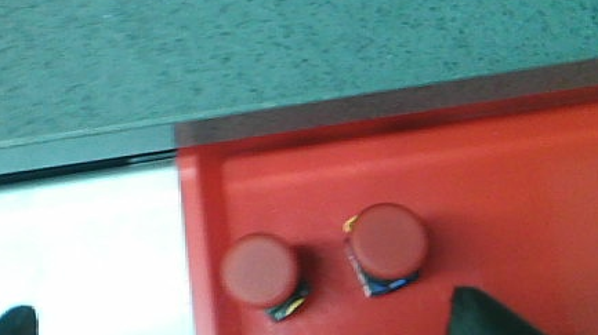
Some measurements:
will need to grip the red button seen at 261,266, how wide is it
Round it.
4 centimetres
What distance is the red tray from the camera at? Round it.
39 centimetres
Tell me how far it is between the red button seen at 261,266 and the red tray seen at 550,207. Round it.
18 centimetres
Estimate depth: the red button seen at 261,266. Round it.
33 centimetres
